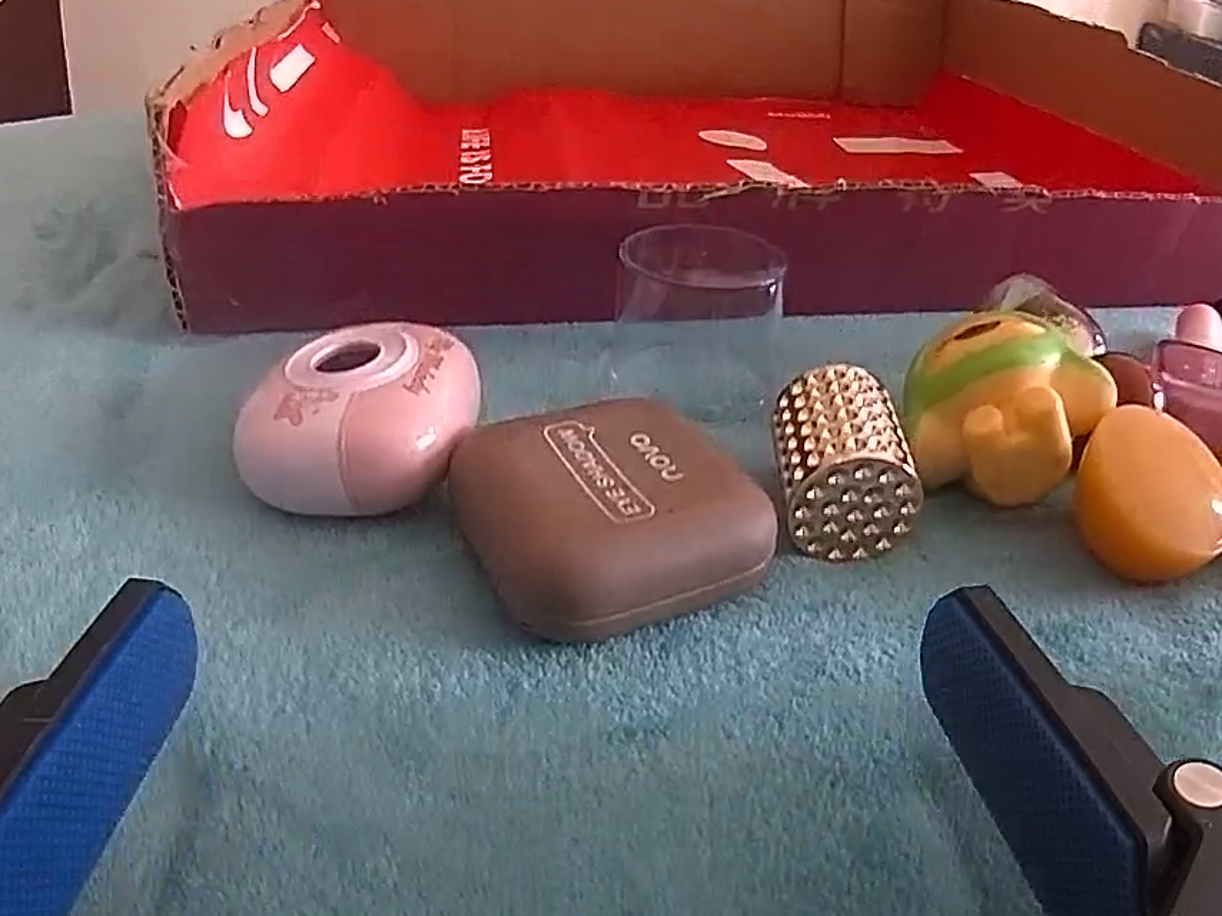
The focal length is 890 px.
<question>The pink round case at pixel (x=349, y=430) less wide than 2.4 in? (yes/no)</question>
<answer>Yes</answer>
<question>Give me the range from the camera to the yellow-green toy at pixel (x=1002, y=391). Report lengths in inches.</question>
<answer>Roughly 6.0 in</answer>
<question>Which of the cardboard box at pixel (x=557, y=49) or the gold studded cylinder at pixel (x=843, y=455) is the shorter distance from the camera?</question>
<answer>The gold studded cylinder</answer>
